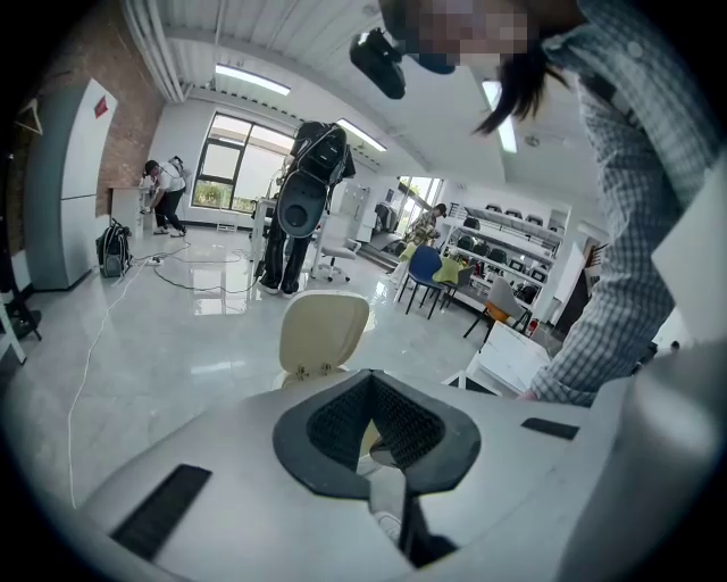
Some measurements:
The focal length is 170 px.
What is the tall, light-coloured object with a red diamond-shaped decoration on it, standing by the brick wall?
It looks like a refrigerator.
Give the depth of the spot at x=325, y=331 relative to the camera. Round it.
0.4 m
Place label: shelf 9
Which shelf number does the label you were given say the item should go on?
The label says it should go on shelf 9.
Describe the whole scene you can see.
I see a bright indoor room with a glossy pale floor, a brick wall, windows, and shelves of items in the background. Several people are spread around the room, including one close by in a checked shirt whose face is blurred out. Chairs, cables and a backpack are also in view, and part of my own gripper fills the foreground.
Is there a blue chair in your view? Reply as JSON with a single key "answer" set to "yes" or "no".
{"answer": "yes"}
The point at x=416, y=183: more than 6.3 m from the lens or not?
No
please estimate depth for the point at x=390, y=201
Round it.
5.0 m
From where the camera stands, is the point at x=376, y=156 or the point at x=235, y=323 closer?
The point at x=235, y=323
